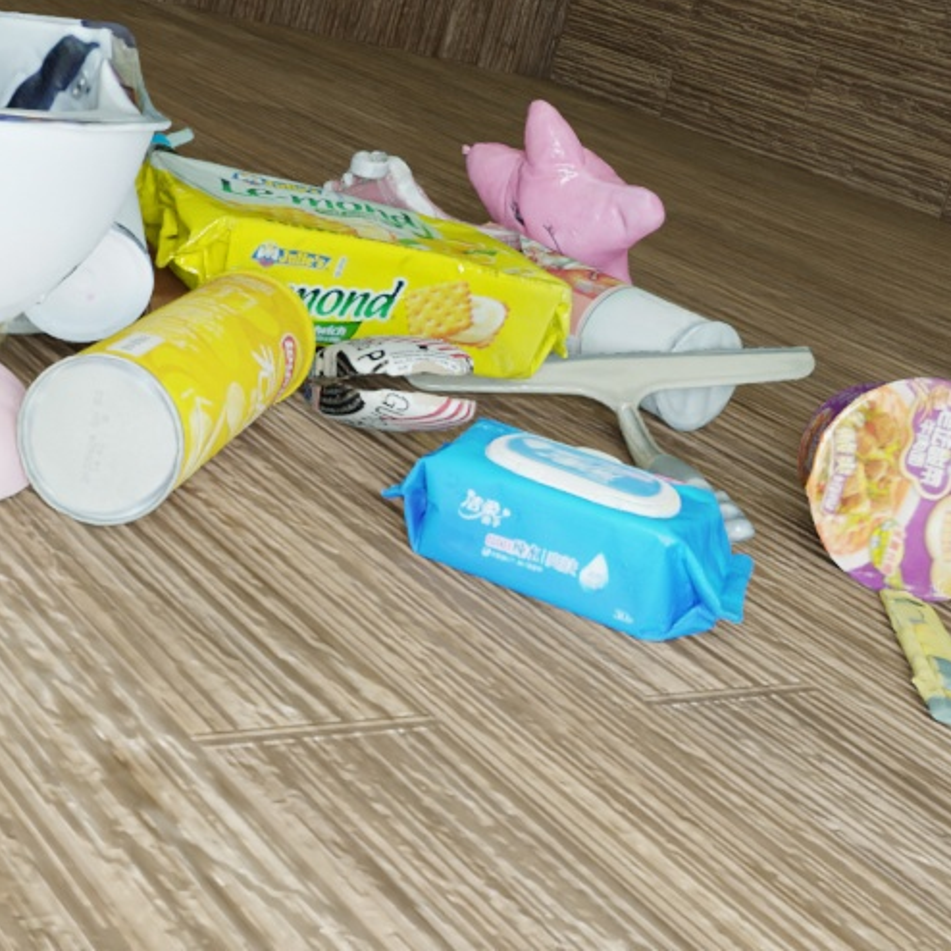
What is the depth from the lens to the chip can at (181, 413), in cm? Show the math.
Opposite edges: (28, 479), (313, 325)
True size across the line of sight ≈ 14.4 cm
Apparent size = √((313 − 28)² + (479 − 325)²) = 324 px
Focal length ≈ 1770 px
Depth = focal length × true size / apparent size = 1770 × 14.4 / 324 = 78.7 cm
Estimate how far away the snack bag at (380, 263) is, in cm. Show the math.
Opposite edges: (143, 219), (568, 329)
True size across the line of sight ≈ 24.6 cm
Apparent size = √((568 − 143)² + (329 − 219)²) = 439 px
Depth = focal length × true size / apparent size = 1770 × 24.6 / 439 = 99.2 cm
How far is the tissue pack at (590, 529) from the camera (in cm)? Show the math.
Opposite edges: (385, 487), (742, 613)
True size across the line of sight ≈ 16.4 cm
Apparent size = √((742 − 385)² + (613 − 487)²) = 379 px
Depth = focal length × true size / apparent size = 1770 × 16.4 / 379 = 76.6 cm
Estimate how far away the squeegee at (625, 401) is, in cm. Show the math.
Opposite edges: (411, 375), (749, 537)
True size across the line of sight ≈ 19.7 cm
Apparent size = √((749 − 411)² + (537 − 375)²) = 375 px
Depth = focal length × true size / apparent size = 1770 × 19.7 / 375 = 93.0 cm
